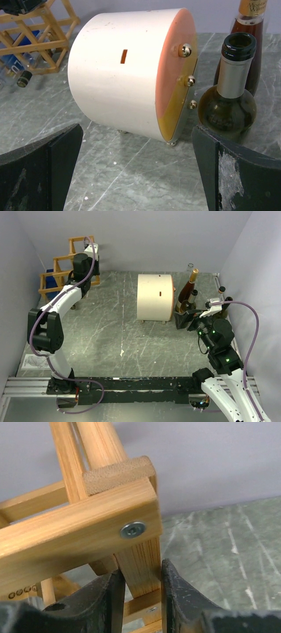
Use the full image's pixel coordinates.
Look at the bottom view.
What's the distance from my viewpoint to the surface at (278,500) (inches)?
Maybe 16.9 in.
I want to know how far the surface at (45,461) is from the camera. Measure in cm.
Its depth is about 33.9 cm.
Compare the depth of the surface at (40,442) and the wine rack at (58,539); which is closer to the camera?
Should be the wine rack at (58,539).
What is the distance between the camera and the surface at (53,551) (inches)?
It's 3.2 in away.
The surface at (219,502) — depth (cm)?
Roughly 44.6 cm from the viewpoint.
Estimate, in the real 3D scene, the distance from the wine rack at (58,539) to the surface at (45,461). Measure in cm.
Around 29.5 cm.
